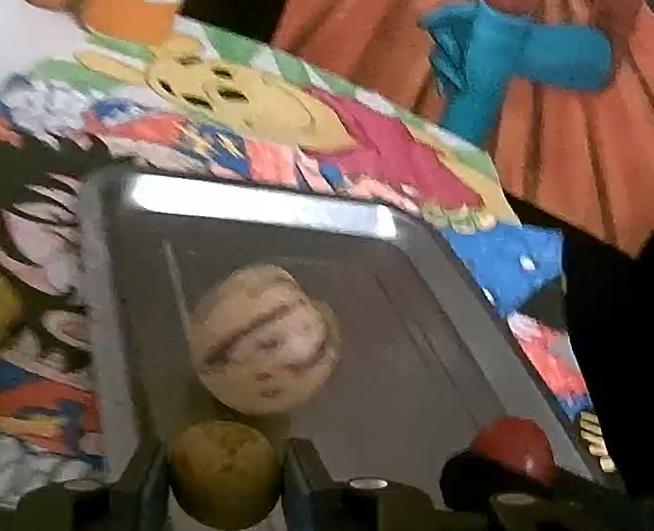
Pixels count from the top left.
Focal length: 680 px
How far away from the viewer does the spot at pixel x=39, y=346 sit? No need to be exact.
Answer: 225mm, roughly.
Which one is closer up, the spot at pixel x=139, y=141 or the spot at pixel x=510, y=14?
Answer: The spot at pixel x=139, y=141.
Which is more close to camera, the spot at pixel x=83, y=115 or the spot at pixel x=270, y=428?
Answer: Looks like the spot at pixel x=270, y=428.
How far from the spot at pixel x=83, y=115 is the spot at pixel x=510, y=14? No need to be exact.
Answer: Roughly 597mm in a straight line.
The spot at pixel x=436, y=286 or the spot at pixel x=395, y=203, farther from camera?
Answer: the spot at pixel x=395, y=203
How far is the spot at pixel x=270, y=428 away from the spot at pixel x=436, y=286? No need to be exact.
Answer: I get 156mm.
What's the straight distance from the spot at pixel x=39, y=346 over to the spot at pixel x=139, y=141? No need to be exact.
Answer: Approximately 185mm.
